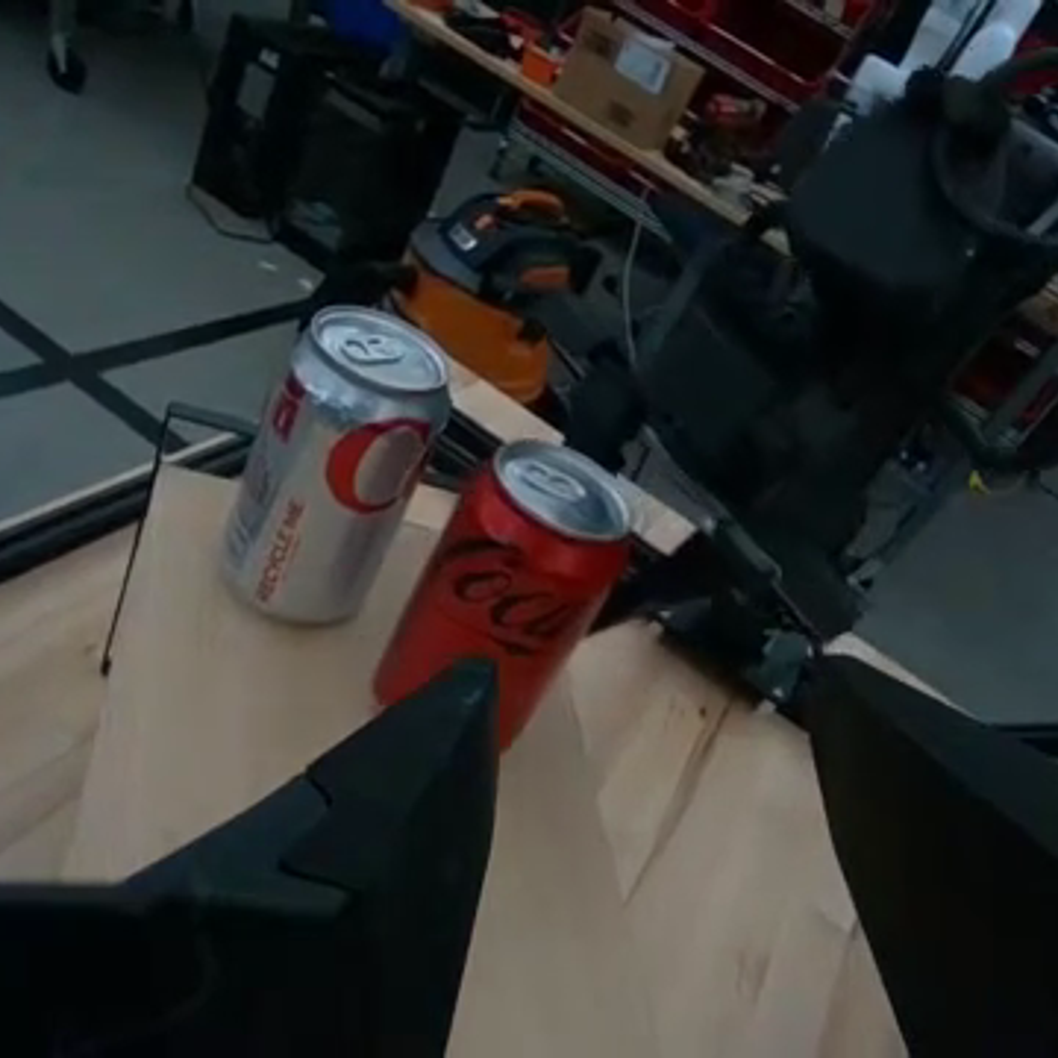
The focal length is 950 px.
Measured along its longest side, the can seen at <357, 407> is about 131 mm.
